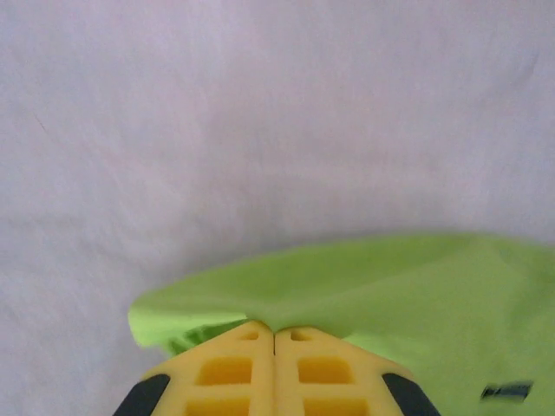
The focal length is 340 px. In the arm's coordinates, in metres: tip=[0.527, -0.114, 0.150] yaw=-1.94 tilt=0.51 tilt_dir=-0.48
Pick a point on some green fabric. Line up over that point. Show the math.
Green fabric: at (457, 308)
Spot straight below the gripper: (263, 279)
Gap right in the picture ≈ 0.112 m
Gap up in the picture ≈ -0.019 m
Picture right, in the arm's axes = (cos(yaw), sin(yaw)) = (cos(-1.94), sin(-1.94)) = (-0.361, -0.933)
Picture up, in the arm's axes = (-sin(yaw), cos(yaw)) = (0.933, -0.361)
Move = gap right * picture right + gap up * picture up = 0.112 * (-0.361, -0.933) + (-0.019) * (0.933, -0.361) = (-0.058, -0.098) m
Goal = tip + move = (0.527, -0.114) + (-0.058, -0.098) = (0.469, -0.212) m
Length of the move = sqrt((-0.058)^2 + (-0.098)^2) = 0.114 m
Lined up to begin with (within 0.02 m)? 0.114 >= 0.02, so no
